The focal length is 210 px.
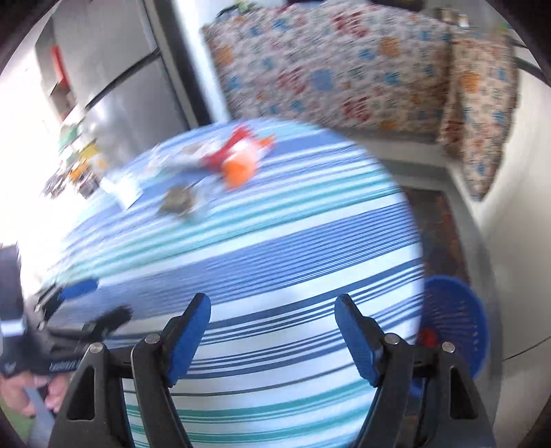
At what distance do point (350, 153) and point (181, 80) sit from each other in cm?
82.6

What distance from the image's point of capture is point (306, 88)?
0.650 metres

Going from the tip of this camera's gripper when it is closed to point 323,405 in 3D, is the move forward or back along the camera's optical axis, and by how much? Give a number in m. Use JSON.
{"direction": "back", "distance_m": 0.022}

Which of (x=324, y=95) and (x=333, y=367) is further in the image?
(x=324, y=95)

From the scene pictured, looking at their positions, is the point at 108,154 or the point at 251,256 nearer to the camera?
the point at 251,256

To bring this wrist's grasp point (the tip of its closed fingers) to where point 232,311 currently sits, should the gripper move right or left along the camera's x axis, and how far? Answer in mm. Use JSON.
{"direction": "left", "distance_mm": 33}

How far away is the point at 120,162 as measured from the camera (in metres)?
1.132

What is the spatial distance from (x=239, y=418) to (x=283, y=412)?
3.2cm

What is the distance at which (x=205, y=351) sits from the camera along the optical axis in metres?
0.145

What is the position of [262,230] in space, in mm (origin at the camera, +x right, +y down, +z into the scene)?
(-10, -8, 213)

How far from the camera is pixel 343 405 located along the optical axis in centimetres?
10.4

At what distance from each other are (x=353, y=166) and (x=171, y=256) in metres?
0.250

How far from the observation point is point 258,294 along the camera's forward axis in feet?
0.558

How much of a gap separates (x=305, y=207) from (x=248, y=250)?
0.252ft

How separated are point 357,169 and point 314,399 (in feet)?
0.843

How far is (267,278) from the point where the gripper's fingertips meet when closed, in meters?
0.049

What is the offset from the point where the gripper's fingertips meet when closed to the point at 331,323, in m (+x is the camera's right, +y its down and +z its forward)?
(0.043, 0.026, 0.015)

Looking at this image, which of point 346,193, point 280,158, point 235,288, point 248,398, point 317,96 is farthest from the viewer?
point 317,96

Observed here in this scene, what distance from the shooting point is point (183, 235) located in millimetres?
229

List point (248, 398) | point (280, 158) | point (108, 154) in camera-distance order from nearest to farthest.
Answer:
1. point (248, 398)
2. point (280, 158)
3. point (108, 154)

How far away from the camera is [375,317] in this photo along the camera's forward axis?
5.45 inches

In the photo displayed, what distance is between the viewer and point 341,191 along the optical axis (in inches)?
9.02

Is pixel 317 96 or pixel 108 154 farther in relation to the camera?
pixel 108 154

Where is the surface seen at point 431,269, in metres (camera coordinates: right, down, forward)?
(0.544, 0.105, 0.571)

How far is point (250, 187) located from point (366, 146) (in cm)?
76.4

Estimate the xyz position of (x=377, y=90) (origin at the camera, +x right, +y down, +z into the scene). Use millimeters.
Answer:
(392, -548, 573)

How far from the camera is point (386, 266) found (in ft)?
0.533
